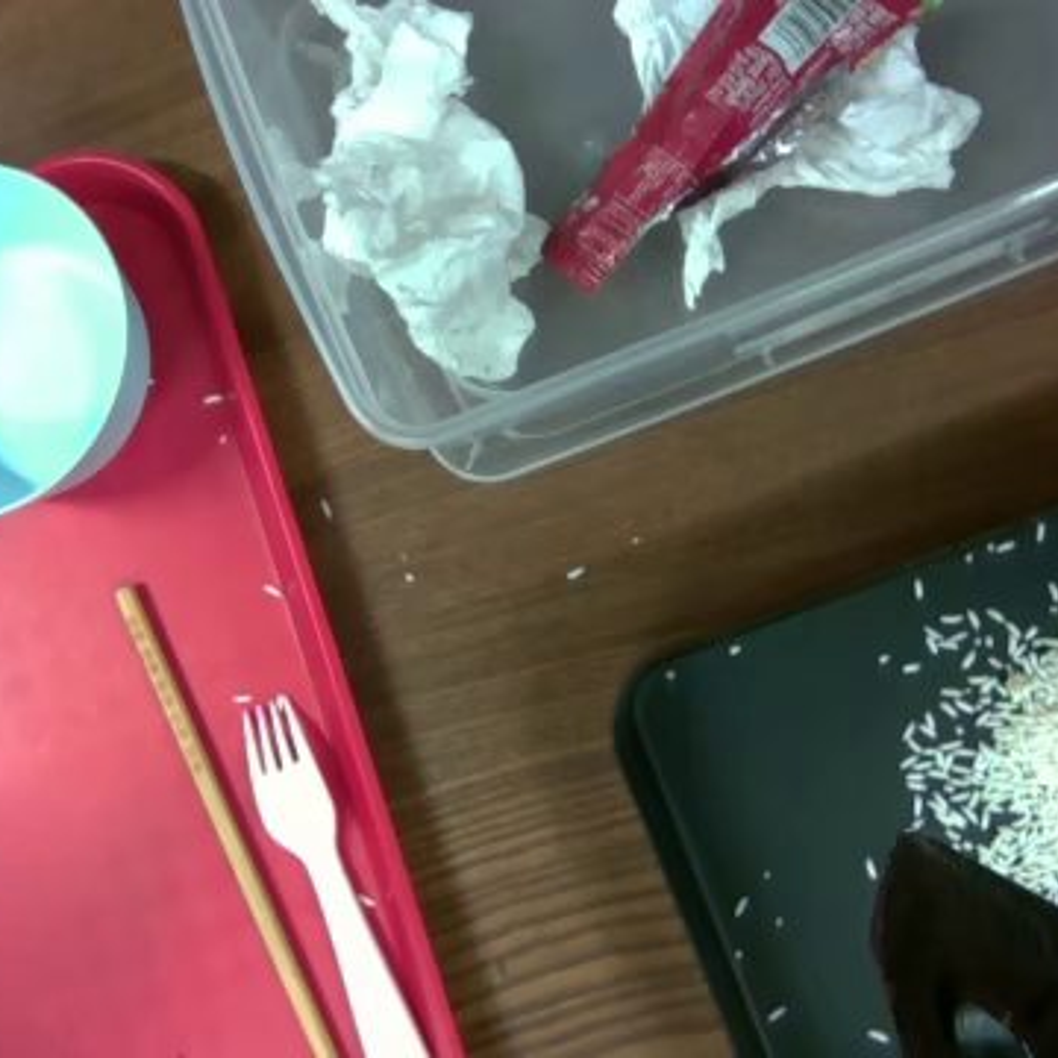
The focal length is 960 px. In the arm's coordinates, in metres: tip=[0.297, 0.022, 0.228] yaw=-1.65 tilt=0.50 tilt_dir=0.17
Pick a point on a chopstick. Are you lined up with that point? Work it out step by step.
Chopstick: pixel (168, 692)
Spot straight below the gripper: (509, 663)
Error right in the picture ≈ -0.122 m
Error up in the picture ≈ -0.013 m
Picture right, in the arm's axes = (cos(yaw), sin(yaw)) = (cos(-1.65), sin(-1.65)) = (-0.079, -0.997)
Picture up, in the arm's axes = (-sin(yaw), cos(yaw)) = (0.997, -0.079)
Move = error right · picture right + error up · picture up = -0.122 · (-0.079, -0.997) + (-0.013) · (0.997, -0.079) = (-0.003, 0.123) m
Target = tip + move = (0.297, 0.022) + (-0.003, 0.123) = (0.294, 0.145) m
Distance to move = √((-0.003)² + 0.123²) = 0.123 m
Lined up (within 0.02 m)? 0.123 ≥ 0.02, so no
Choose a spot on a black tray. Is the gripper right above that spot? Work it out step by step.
Black tray: pixel (762, 750)
Spot straight below the gripper: (509, 663)
Error right in the picture ≈ 0.083 m
Error up in the picture ≈ -0.026 m
Picture right, in the arm's axes = (cos(yaw), sin(yaw)) = (cos(-1.65), sin(-1.65)) = (-0.079, -0.997)
Picture up, in the arm's axes = (-sin(yaw), cos(yaw)) = (0.997, -0.079)
Move = error right · picture right + error up · picture up = 0.083 · (-0.079, -0.997) + (-0.026) · (0.997, -0.079) = (-0.032, -0.081) m
Target = tip + move = (0.297, 0.022) + (-0.032, -0.081) = (0.265, -0.059) m
Distance to move = √((-0.032)² + (-0.081)²) = 0.087 m
Lined up (within 0.02 m)? 0.087 ≥ 0.02, so no
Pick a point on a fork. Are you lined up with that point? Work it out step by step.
Fork: pixel (286, 777)
Spot straight below the gripper: (509, 663)
Error right in the picture ≈ -0.077 m
Error up in the picture ≈ -0.040 m
Picture right, in the arm's axes = (cos(yaw), sin(yaw)) = (cos(-1.65), sin(-1.65)) = (-0.079, -0.997)
Picture up, in the arm's axes = (-sin(yaw), cos(yaw)) = (0.997, -0.079)
Move = error right · picture right + error up · picture up = -0.077 · (-0.079, -0.997) + (-0.040) · (0.997, -0.079) = (-0.034, 0.080) m
Target = tip + move = (0.297, 0.022) + (-0.034, 0.080) = (0.263, 0.102) m
Distance to move = √((-0.034)² + 0.080²) = 0.087 m
Lined up (within 0.02 m)? 0.087 ≥ 0.02, so no
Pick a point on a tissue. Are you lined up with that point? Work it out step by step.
Tissue: pixel (430, 230)
Spot straight below the gripper: (509, 663)
Error right in the picture ≈ -0.023 m
Error up in the picture ≈ 0.137 m
Picture right, in the arm's axes = (cos(yaw), sin(yaw)) = (cos(-1.65), sin(-1.65)) = (-0.079, -0.997)
Picture up, in the arm's axes = (-sin(yaw), cos(yaw)) = (0.997, -0.079)
Move = error right · picture right + error up · picture up = -0.023 · (-0.079, -0.997) + 0.137 · (0.997, -0.079) = (0.138, 0.012) m
Target = tip + move = (0.297, 0.022) + (0.138, 0.012) = (0.435, 0.034) m
Distance to move = √(0.138² + 0.012²) = 0.139 m
Lined up (within 0.02 m)? 0.139 ≥ 0.02, so no
